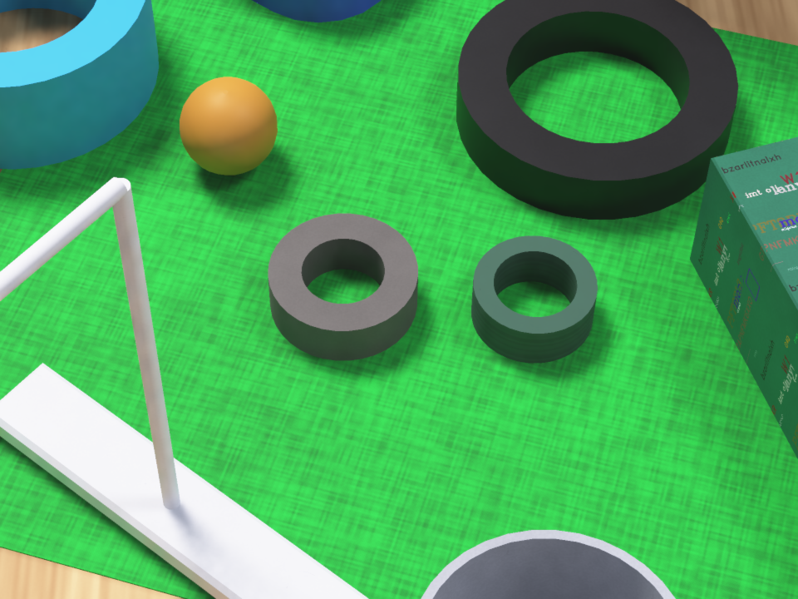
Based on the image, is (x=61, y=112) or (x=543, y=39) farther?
(x=543, y=39)

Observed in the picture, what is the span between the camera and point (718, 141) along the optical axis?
2.500ft

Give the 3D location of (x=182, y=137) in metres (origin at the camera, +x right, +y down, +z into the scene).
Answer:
(-0.087, -0.065, 0.760)

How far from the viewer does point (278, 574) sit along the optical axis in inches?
25.58

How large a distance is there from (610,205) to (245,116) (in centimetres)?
15.0

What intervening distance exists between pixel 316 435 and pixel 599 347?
0.12 meters

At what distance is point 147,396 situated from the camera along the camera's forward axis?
611 mm

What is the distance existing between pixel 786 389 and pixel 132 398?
24.3cm

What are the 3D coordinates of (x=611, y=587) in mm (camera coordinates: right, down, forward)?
(64, 87, 570)

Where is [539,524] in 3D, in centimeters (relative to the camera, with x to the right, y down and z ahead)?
(5.0, 8.1, 67.7)

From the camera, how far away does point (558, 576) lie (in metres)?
0.58

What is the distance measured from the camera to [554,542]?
0.56m

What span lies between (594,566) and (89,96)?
313 millimetres

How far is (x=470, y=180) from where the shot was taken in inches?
30.57

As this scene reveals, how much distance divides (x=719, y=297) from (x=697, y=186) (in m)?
0.06

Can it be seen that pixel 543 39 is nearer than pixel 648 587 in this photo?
No

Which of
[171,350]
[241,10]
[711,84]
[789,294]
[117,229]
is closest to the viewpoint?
[117,229]

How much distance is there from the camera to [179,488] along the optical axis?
670mm

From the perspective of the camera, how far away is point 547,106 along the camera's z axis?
31.59 inches

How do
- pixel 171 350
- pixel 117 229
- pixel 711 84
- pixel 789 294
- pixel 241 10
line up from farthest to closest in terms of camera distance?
pixel 241 10 → pixel 711 84 → pixel 171 350 → pixel 789 294 → pixel 117 229

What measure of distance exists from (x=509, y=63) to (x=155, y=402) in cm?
25.7

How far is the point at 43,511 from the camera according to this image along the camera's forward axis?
67.8 centimetres
